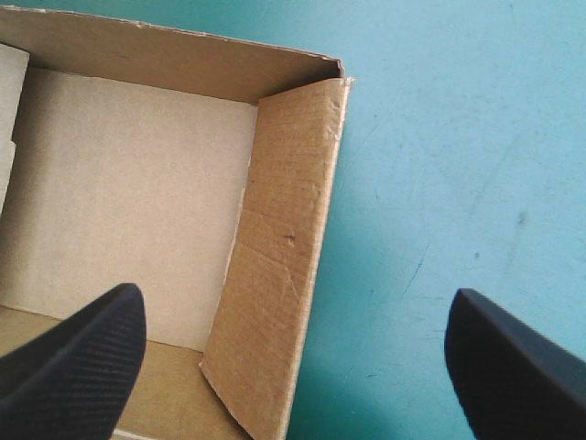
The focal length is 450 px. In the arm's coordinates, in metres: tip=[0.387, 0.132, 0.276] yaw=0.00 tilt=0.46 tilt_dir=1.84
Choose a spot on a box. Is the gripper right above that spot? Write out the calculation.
Box: at (176, 156)
Spot straight below the gripper: (317, 286)
Error right in the picture ≈ -0.109 m
Error up in the picture ≈ 0.077 m
Picture right, in the arm's axes = (cos(yaw), sin(yaw)) = (cos(0.00), sin(0.00)) = (1.000, 0.000)
Picture up, in the arm's axes = (-sin(yaw), cos(yaw)) = (0.000, 1.000)
Move = error right * picture right + error up * picture up = -0.109 * (1.000, 0.000) + 0.077 * (0.000, 1.000) = (-0.109, 0.077) m
New position = tip + move = (0.387, 0.132) + (-0.109, 0.077) = (0.278, 0.209) m
Distance to move = sqrt((-0.109)^2 + 0.077^2) = 0.133 m
Lined up (within 0.02 m)? 0.133 >= 0.02, so no
